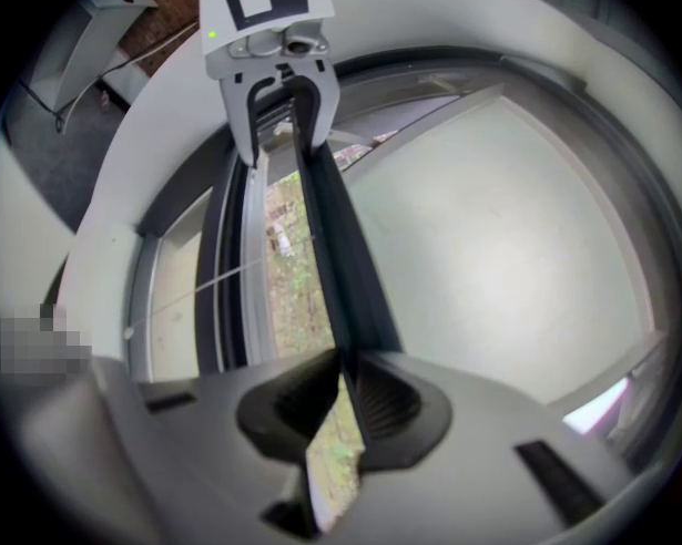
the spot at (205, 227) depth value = 232 mm.
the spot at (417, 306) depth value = 357 mm.
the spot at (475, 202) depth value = 301 mm.
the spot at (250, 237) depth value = 226 mm.
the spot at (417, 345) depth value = 343 mm.
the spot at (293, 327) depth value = 1549 mm.
